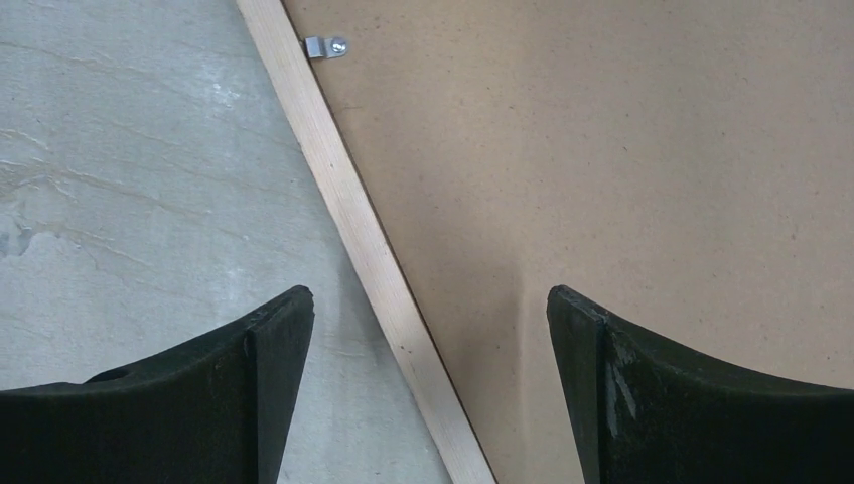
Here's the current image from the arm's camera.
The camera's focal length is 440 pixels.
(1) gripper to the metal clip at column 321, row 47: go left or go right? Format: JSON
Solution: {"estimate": "left"}
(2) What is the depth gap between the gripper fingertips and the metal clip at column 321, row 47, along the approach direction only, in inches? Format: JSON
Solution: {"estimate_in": 3}
